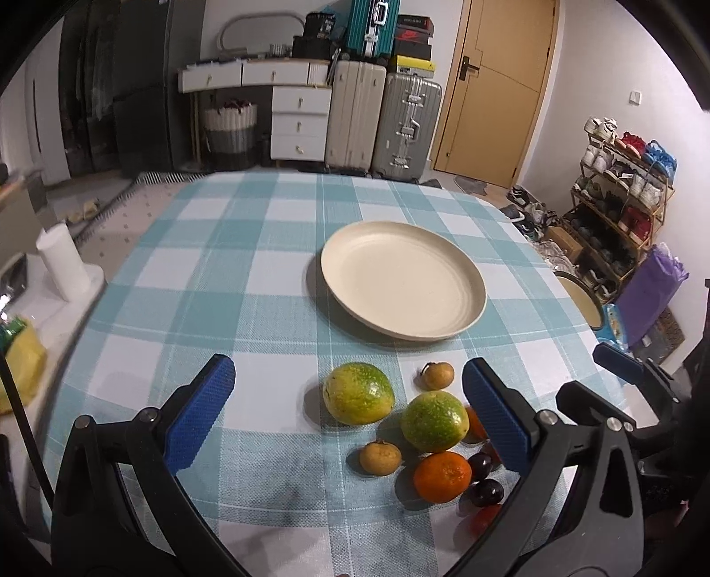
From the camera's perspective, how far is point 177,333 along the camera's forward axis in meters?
0.23

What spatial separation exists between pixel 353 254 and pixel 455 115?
2119mm

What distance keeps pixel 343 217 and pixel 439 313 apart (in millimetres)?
218

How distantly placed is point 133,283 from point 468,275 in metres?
0.43

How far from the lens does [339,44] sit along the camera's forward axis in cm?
118.6

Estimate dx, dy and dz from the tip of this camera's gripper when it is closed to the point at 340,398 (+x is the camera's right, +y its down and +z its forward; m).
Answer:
(-0.005, 0.047, 0.042)

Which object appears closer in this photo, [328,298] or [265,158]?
[328,298]

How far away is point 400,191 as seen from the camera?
0.53m

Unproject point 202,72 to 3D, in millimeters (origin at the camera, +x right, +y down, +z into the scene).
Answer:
(-857, -1213, 1089)

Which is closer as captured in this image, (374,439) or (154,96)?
(374,439)

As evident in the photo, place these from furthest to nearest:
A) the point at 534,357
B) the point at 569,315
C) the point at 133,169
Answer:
the point at 133,169 → the point at 569,315 → the point at 534,357

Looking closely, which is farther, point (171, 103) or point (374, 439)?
point (171, 103)

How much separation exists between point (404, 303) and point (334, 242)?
111 millimetres

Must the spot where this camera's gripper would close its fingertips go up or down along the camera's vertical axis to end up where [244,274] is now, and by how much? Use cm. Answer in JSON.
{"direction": "up", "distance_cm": 4.0}

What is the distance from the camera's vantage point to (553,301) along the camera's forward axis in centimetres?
34.3

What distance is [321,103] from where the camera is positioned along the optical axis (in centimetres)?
135.2

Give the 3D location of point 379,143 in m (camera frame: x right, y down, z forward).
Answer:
(0.195, -0.832, 1.540)

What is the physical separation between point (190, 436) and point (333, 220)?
1.229 feet

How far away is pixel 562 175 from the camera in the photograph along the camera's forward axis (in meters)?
1.61

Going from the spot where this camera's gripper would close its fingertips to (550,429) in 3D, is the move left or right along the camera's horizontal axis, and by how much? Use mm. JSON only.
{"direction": "right", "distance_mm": 62}

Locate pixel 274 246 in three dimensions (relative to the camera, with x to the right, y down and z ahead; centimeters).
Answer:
(-9.6, -4.2, 34.7)

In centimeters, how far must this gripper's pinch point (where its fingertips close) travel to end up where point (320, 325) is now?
13.8

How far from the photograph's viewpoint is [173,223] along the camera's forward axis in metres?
0.36

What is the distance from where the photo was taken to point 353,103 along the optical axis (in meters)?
1.35

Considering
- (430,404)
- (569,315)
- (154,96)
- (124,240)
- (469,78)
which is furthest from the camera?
(469,78)

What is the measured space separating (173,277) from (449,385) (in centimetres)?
32.5

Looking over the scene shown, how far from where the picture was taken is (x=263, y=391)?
204 millimetres
